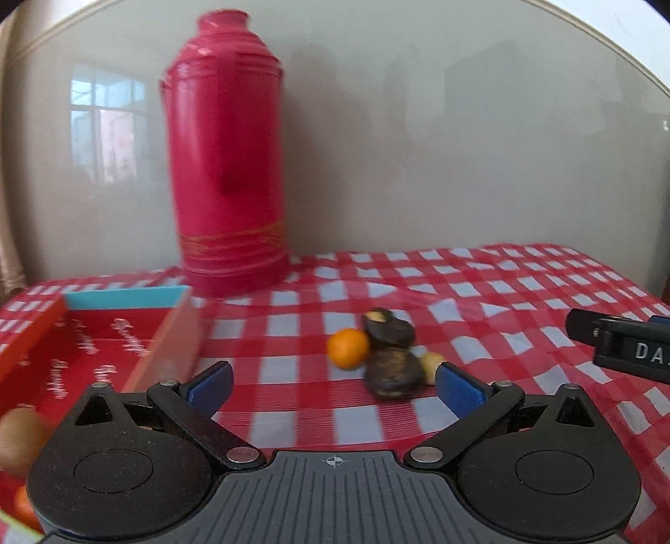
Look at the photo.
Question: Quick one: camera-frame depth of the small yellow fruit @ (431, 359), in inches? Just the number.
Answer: 8

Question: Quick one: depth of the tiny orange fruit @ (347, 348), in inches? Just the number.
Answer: 9

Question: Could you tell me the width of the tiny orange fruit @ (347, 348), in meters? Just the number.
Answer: 0.03

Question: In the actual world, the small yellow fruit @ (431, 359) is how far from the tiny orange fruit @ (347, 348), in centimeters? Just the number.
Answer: 6

